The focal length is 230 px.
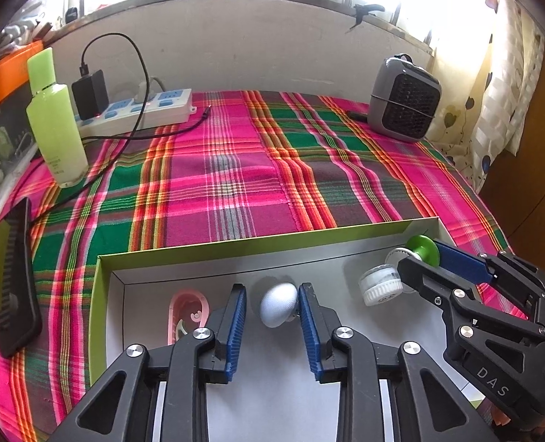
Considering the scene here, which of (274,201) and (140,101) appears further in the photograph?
(140,101)

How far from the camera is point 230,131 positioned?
0.824ft

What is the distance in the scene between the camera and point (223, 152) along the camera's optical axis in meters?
0.221

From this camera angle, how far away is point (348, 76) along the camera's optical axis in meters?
0.437

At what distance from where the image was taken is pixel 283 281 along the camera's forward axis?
0.138 metres

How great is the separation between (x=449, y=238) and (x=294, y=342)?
143mm

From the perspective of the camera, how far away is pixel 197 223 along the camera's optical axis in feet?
0.521

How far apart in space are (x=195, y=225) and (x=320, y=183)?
118mm

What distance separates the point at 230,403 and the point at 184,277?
7.9 centimetres

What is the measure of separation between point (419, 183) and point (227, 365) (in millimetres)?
289

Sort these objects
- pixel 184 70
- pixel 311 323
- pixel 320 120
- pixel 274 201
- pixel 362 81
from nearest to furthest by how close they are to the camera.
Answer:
pixel 311 323 < pixel 274 201 < pixel 320 120 < pixel 184 70 < pixel 362 81

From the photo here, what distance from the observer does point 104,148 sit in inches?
8.39

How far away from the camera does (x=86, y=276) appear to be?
116mm

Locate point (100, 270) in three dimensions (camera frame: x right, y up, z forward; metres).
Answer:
(-0.092, -0.025, 0.093)

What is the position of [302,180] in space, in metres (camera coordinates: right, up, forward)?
(0.027, 0.037, 0.202)

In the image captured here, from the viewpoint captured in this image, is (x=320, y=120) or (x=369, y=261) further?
(x=320, y=120)

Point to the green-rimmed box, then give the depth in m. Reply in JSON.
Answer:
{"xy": [184, 253], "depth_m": 0.109}

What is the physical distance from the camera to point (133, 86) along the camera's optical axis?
0.334 meters
